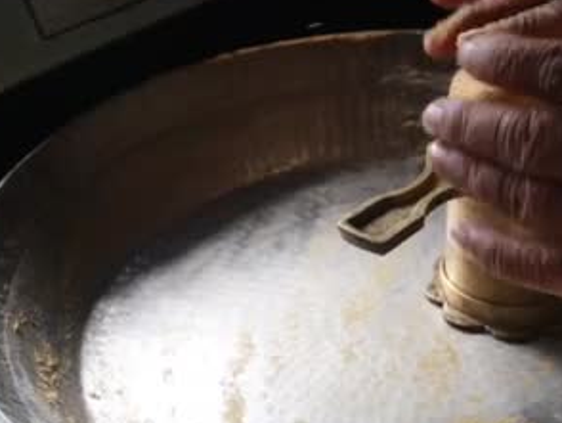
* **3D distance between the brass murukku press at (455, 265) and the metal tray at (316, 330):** 6.7 centimeters
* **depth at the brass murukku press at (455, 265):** 71.3 centimeters
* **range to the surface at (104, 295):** 73.8 centimeters
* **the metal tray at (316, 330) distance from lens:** 71.5 centimeters
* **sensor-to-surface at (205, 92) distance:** 79.9 centimeters
